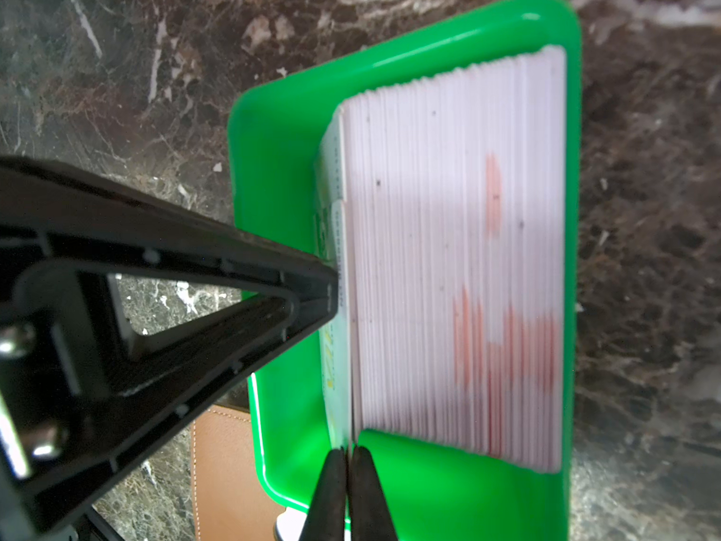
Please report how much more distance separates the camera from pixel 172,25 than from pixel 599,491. approximately 6.0 centimetres
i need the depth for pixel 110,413 approximately 6.7 centimetres
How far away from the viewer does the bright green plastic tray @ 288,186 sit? approximately 11.9 centimetres
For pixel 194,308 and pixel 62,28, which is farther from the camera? pixel 62,28
